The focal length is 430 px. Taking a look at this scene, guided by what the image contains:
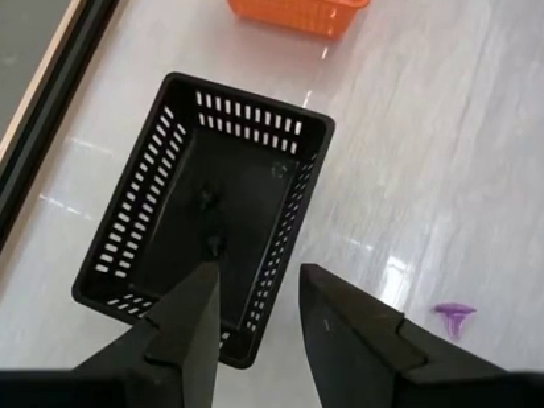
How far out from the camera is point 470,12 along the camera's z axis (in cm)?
34.5

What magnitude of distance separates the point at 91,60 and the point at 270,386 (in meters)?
0.284

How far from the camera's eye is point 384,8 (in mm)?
346

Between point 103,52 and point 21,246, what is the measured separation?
16.9 cm

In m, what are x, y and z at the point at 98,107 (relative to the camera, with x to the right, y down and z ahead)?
(-0.138, -0.077, 0.326)

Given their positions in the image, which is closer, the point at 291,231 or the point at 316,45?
the point at 291,231

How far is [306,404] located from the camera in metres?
0.276

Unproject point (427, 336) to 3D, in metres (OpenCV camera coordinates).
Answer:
(0.025, 0.021, 0.072)

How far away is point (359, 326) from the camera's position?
74 millimetres

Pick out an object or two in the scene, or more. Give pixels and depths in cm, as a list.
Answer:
- black basket (211, 210): 30.2 cm

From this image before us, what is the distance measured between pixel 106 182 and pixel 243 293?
0.436 feet

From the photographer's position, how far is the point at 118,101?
1.075 ft

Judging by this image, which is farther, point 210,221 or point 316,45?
point 316,45

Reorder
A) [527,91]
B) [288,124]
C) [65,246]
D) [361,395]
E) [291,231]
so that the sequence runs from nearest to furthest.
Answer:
[361,395] < [291,231] < [288,124] < [65,246] < [527,91]

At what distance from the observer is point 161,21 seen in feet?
1.130

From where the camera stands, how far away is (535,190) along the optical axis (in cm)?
31.1

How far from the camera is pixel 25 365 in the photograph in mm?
279

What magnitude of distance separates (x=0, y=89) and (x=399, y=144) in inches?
53.46
